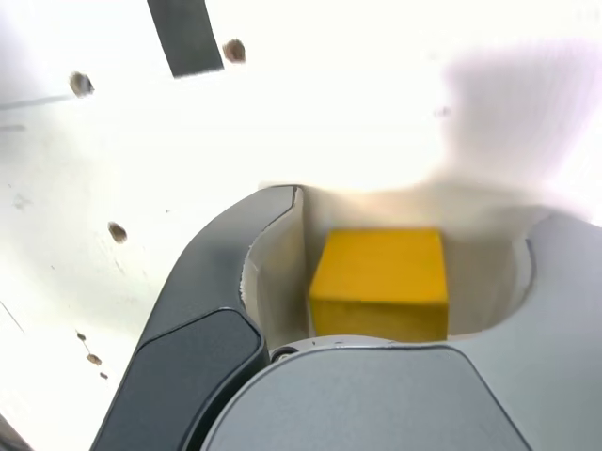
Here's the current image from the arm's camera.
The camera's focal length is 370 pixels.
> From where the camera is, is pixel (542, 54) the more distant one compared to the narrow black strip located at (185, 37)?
No
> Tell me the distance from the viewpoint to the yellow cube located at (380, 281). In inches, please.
About 4.5 in
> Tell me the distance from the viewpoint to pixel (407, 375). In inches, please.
About 2.2 in
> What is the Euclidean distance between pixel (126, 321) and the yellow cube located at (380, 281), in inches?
About 6.4 in
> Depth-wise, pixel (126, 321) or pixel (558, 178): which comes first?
Pixel (558, 178)
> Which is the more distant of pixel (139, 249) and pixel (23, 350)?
Pixel (23, 350)
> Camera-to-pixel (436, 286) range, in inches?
About 4.3 in
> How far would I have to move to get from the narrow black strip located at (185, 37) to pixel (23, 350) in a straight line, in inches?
About 10.3 in
